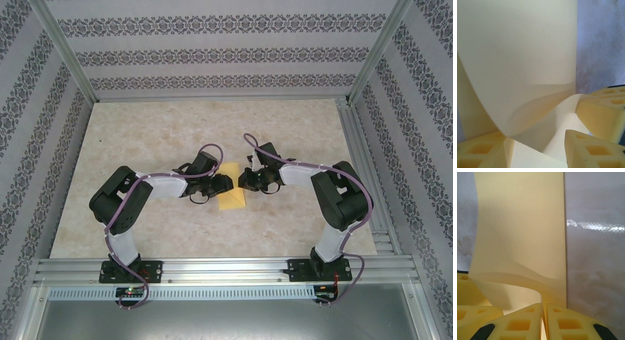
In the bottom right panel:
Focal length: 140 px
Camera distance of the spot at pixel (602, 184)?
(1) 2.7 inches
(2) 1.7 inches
(1) 2.7 inches
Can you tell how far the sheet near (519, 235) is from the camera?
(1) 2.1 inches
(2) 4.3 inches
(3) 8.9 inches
(2) 4.3 inches
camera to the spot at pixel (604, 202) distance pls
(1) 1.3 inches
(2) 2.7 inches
(2) 2.7 inches
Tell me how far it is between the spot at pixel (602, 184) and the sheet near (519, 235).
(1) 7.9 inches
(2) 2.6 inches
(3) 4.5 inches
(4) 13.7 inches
(2) 2.6 inches
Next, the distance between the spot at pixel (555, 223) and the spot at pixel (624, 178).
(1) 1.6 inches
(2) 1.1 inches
(1) 1.6 inches
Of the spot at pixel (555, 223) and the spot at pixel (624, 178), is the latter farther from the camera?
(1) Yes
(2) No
(2) No
